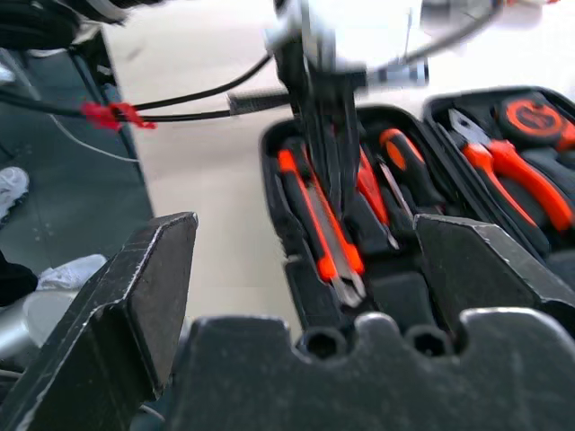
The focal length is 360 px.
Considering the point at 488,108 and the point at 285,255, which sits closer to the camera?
the point at 285,255

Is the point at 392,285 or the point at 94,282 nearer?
the point at 94,282

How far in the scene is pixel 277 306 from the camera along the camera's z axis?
22.9 cm

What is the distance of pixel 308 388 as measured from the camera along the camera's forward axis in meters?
0.042

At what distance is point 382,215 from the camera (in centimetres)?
25.1

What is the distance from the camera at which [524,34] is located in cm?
39.6

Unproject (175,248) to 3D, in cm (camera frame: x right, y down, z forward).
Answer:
(-2.5, 0.8, 8.3)

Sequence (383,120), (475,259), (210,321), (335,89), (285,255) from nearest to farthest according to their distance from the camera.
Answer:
(210,321) < (475,259) < (335,89) < (285,255) < (383,120)

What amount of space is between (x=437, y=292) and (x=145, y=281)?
0.234 feet

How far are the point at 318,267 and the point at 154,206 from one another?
5.47 inches

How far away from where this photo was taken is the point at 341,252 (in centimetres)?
23.8

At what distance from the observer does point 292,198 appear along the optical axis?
26.4 centimetres

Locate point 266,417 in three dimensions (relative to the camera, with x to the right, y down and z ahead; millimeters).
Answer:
(-2, 23, 40)

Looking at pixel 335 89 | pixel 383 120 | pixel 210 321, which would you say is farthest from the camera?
pixel 383 120

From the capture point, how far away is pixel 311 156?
10.14 inches

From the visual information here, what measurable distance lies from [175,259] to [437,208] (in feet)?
0.693

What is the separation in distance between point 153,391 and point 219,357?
0.092 feet

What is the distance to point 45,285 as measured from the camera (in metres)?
0.937

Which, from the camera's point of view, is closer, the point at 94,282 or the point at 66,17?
the point at 94,282

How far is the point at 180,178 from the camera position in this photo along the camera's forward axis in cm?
29.8

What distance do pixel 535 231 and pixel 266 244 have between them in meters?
0.176

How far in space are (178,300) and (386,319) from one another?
4.7cm

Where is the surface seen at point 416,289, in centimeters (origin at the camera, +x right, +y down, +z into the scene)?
(7.9, 4.6, 21.4)
